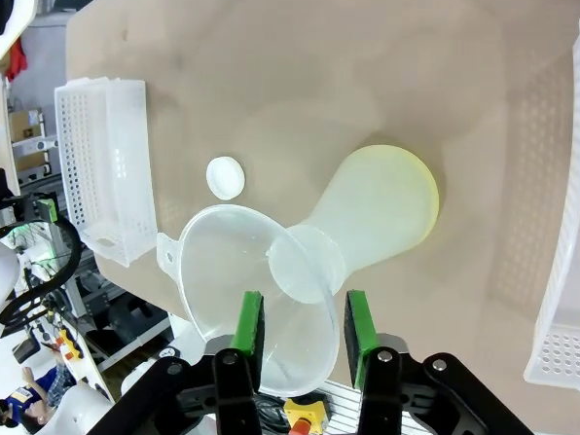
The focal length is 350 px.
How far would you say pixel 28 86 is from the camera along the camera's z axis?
2.68 metres

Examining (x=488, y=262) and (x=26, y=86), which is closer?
(x=488, y=262)

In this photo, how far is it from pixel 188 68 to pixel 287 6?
163 millimetres

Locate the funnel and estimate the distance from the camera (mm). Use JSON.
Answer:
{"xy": [235, 270], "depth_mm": 186}

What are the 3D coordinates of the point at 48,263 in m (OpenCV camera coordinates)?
(-1.139, 0.216, 1.381)

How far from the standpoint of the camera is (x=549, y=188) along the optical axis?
247mm

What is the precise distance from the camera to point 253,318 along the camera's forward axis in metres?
0.12

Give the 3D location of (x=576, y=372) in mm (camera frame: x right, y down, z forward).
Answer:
(250, 136, 212)

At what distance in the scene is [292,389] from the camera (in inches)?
6.43

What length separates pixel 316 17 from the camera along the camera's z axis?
12.23 inches

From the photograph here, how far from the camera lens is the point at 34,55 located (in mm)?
2479

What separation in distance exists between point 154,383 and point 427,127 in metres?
0.29

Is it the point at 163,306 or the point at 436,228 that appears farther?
the point at 163,306

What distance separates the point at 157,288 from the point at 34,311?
1886mm

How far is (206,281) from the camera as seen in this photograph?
0.594ft

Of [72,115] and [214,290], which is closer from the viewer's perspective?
[214,290]

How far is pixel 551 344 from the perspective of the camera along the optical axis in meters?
0.25
